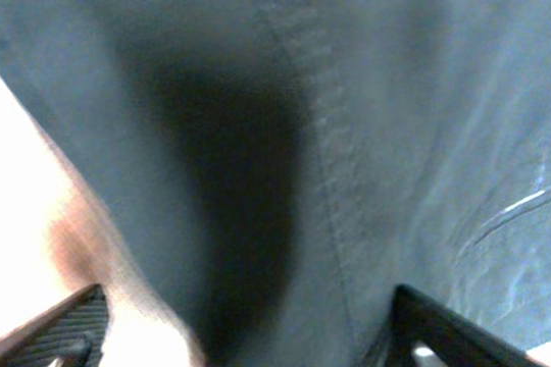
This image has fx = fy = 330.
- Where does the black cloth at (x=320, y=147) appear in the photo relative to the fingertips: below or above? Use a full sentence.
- The black cloth at (x=320, y=147) appears above the fingertips in the photo.
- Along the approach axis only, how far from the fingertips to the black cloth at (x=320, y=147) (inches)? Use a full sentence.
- The remaining forward travel before the fingers are even with the black cloth at (x=320, y=147) is 2.2 inches.
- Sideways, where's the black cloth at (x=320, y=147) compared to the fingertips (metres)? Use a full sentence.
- The horizontal offset in the image from the tool tip to the black cloth at (x=320, y=147) is 0.028 metres right.
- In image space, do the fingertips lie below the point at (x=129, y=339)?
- No.
